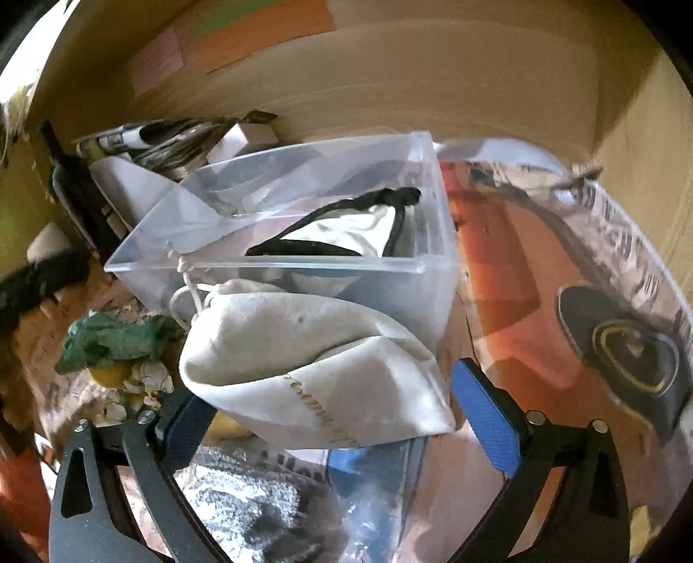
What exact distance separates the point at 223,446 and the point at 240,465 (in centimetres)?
3.1

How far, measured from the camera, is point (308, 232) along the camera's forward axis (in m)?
0.20

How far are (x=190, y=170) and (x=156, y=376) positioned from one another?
0.872 ft

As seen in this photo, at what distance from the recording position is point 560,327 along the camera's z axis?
13.3cm

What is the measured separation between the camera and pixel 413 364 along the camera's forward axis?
97 millimetres

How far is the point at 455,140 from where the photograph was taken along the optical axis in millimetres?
268

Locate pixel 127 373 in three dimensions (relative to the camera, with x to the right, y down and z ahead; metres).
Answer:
(-0.163, 0.067, 0.150)

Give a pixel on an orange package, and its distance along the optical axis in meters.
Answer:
(542, 303), 0.149 meters

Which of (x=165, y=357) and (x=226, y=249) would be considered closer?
(x=165, y=357)

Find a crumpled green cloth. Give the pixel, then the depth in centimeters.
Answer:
(117,338), 13.9 centimeters

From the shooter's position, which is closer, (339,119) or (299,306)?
(299,306)

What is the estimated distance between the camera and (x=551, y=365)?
11.8 cm

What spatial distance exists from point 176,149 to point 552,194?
1.563 feet

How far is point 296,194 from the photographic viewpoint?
0.925ft

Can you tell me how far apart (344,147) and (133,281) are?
0.700 ft

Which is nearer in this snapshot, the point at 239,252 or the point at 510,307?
the point at 510,307

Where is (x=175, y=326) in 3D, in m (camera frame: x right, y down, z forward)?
(-0.134, 0.032, 0.186)

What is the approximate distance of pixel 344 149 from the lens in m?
0.22

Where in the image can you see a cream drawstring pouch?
(312, 360)

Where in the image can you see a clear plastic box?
(303, 264)

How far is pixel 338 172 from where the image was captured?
24.2cm
